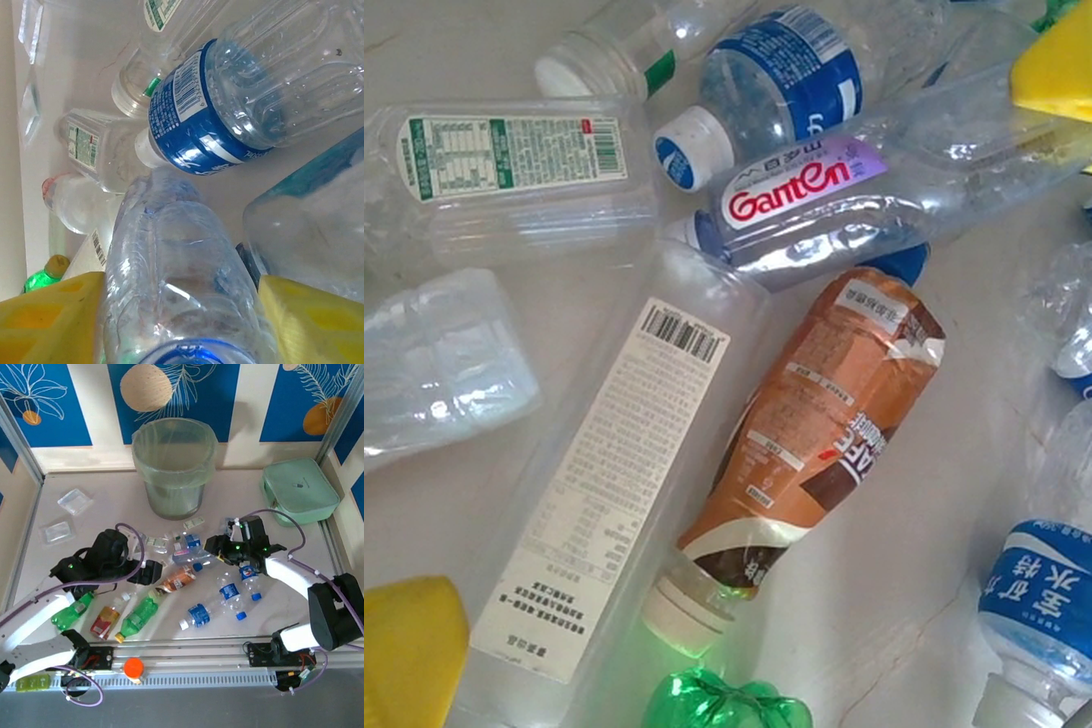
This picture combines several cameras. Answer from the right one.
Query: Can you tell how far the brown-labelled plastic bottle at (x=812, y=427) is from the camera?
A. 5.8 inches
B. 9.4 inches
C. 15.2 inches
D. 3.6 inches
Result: B
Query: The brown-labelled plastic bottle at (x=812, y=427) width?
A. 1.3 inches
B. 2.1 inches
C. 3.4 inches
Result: B
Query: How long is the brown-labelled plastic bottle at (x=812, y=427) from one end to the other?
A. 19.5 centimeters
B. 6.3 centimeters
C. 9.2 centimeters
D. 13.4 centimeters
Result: A
